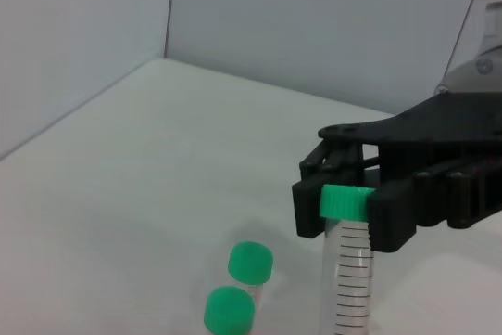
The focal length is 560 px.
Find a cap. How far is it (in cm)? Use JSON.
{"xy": [230, 312], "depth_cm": 23.5}
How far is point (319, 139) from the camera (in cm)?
65.9
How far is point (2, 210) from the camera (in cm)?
45.5
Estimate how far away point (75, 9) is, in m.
0.552
